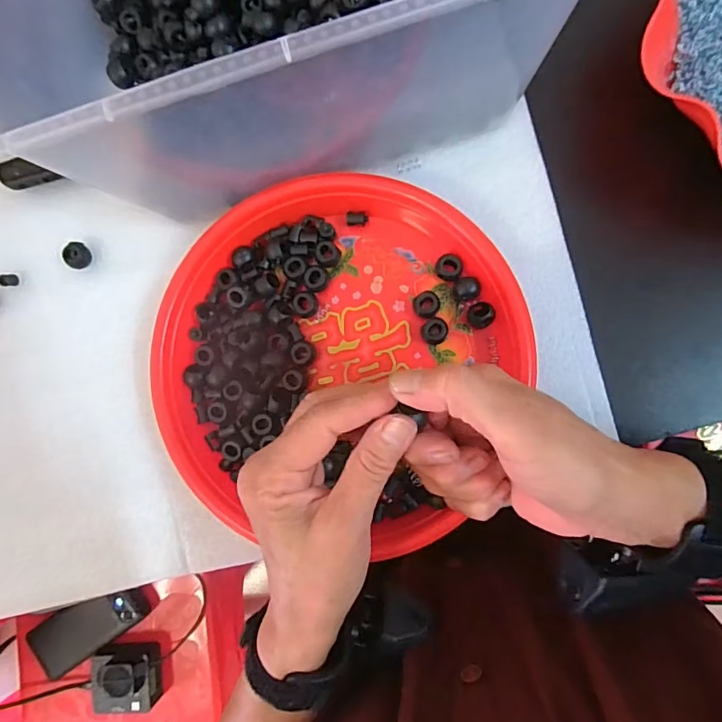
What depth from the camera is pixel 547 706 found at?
9.19 inches

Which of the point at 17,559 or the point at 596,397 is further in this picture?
the point at 17,559

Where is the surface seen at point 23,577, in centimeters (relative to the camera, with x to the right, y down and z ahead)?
(-24.1, 15.6, 34.7)

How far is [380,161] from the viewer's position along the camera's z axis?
32.1 centimetres

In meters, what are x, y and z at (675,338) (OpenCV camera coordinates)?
(0.229, -0.016, 0.339)

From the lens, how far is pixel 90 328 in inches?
13.82

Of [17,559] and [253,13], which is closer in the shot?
[253,13]

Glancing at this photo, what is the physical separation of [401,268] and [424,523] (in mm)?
167

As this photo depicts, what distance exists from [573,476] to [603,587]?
8.6cm

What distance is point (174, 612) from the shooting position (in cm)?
62.9

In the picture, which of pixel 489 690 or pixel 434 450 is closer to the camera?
pixel 434 450

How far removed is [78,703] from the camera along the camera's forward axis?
614 mm

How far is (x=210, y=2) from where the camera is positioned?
295mm

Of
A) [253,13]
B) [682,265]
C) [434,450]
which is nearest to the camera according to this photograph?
[434,450]

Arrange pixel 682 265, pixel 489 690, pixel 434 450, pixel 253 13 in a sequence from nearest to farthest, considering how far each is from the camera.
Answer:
pixel 434 450 < pixel 489 690 < pixel 253 13 < pixel 682 265

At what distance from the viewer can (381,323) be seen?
32.1 cm

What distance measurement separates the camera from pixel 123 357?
34.8 centimetres

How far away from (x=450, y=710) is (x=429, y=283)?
0.249 m

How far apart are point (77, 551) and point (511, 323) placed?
0.341 metres

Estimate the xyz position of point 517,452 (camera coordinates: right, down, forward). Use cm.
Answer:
(6.3, 3.7, 18.8)

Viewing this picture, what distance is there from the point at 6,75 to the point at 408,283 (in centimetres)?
24.0

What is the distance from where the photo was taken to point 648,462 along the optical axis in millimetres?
202

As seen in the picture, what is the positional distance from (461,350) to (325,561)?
164 mm
